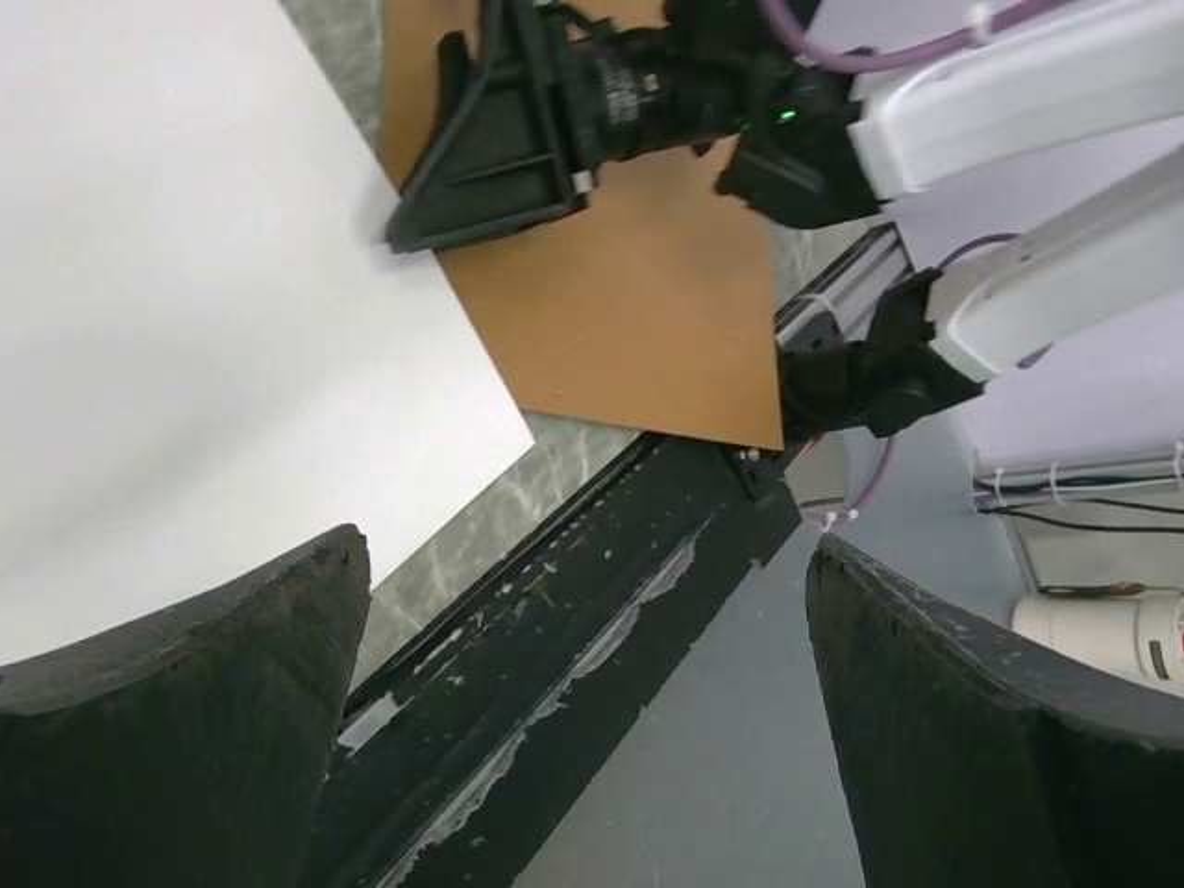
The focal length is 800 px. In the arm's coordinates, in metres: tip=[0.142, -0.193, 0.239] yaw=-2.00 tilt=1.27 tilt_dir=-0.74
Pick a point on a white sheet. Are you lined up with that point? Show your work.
White sheet: at (161, 383)
Where the gripper would land if lowered vertically: (190, 597)
Gap right in the picture ~ -0.023 m
Gap up in the picture ~ 0.082 m
Picture right, in the arm's axes = (cos(yaw), sin(yaw)) = (cos(-2.00), sin(-2.00)) = (-0.416, -0.909)
Picture up, in the arm's axes = (-sin(yaw), cos(yaw)) = (0.909, -0.416)
Move = gap right * picture right + gap up * picture up = -0.023 * (-0.416, -0.909) + 0.082 * (0.909, -0.416) = (0.084, -0.013) m
Target = tip + move = (0.142, -0.193) + (0.084, -0.013) = (0.226, -0.206) m
Length of the move = sqrt(0.084**2 + (-0.013)**2) = 0.085 m
Lined up (within 0.02 m)? 0.085 >= 0.02, so no
